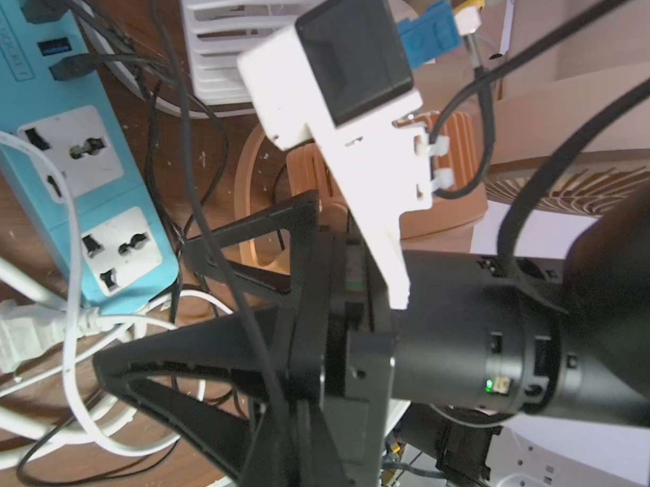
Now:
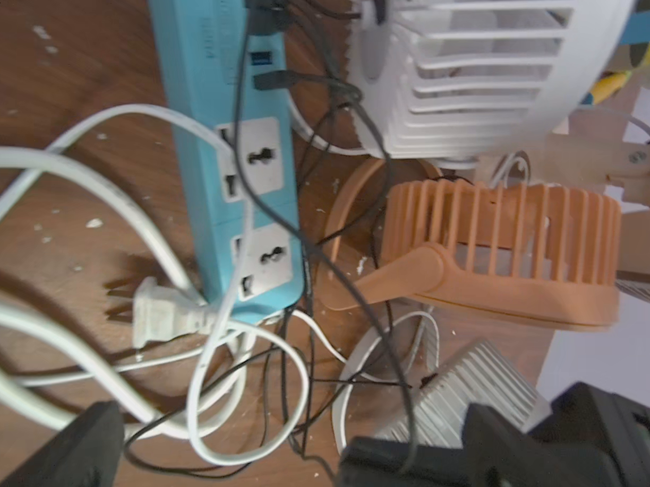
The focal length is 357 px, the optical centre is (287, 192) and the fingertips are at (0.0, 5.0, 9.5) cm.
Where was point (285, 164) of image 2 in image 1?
[120, 150]
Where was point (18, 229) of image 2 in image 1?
out of view
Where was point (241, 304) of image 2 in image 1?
[109, 298]
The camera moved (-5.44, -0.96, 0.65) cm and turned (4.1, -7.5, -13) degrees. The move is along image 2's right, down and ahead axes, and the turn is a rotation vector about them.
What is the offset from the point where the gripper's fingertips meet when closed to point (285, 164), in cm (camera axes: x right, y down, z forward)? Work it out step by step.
Same point in image 1: (120, 150)
Lens distortion: small
With the camera's turn undone = (120, 150) rotated by (-4.1, 7.5, 13) degrees = (185, 148)
Parallax in x = 185 - 285 = -100 px
Pixels from centre = 185 - 287 = -102 px
Depth = (focal length * move right - pixels from centre * move ahead) / parallax = (357 * (-5.44) - (-102) * 0.65) / (-100) = (-1942.08 - (-66.3)) / (-100) = -1875.78 / (-100) = 18.8 cm
Right of the camera = (x - centre x) * depth / focal length = (285 - 287) * 18.8 / 357 = -0.1 cm
Down from the camera = (y - centre y) * depth / focal length = (164 - 192) * 18.8 / 357 = -1.5 cm
From the fingertips = (right, down, depth) - fingertips = (-0.1, -1.5, 18.8) - (0.0, 5.0, 9.5) = (-0.1, -6.5, 9.3) cm
Between the fingers? no
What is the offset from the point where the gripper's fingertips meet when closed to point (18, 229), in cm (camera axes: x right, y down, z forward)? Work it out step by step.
Same point in image 1: out of view, so can't triangulate
Estimated depth ~ 15.2 cm
Right of the camera = (x - centre x) * depth / focal length = (18 - 287) * 15.2 / 357 = -11.5 cm
Down from the camera = (y - centre y) * depth / focal length = (229 - 192) * 15.2 / 357 = 1.6 cm
From the fingertips = (right, down, depth) - fingertips = (-11.5, 1.6, 15.2) - (0.0, 5.0, 9.5) = (-11.5, -3.4, 5.7) cm
Between the fingers? no
